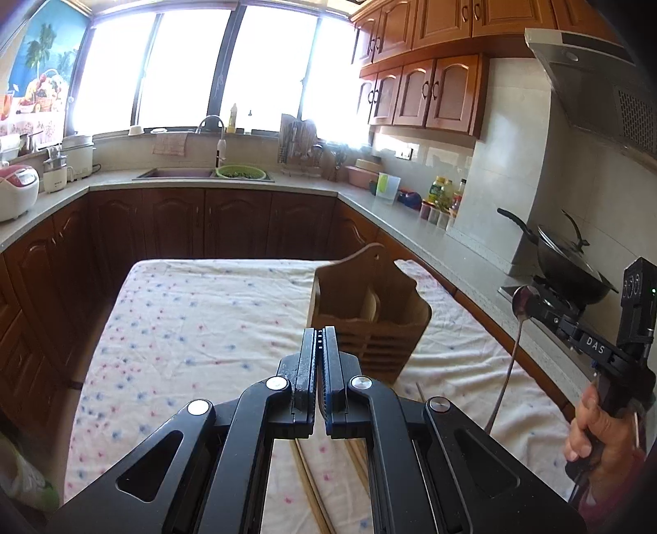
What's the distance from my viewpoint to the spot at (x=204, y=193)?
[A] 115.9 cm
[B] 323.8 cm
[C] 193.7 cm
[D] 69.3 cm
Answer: A
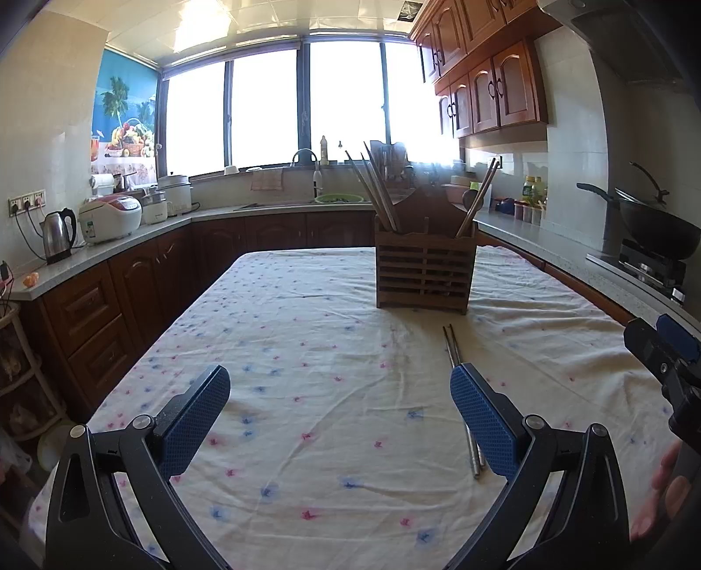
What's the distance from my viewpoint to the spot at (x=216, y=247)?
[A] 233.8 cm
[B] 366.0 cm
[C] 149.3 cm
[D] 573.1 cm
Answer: C
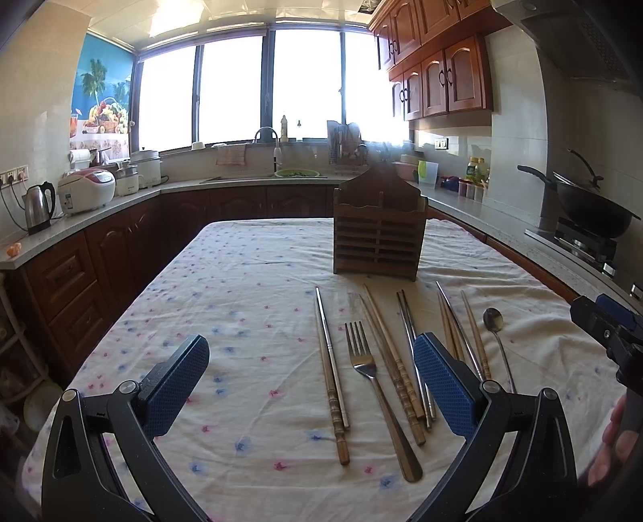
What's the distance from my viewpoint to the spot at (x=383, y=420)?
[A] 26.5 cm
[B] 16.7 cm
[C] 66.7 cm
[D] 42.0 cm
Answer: B
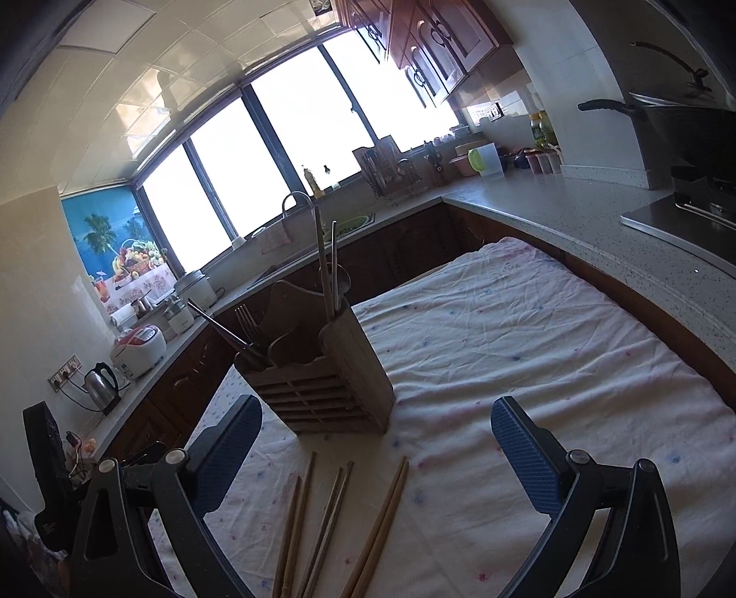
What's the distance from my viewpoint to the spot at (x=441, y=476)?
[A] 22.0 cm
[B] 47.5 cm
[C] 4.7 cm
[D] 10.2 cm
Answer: A
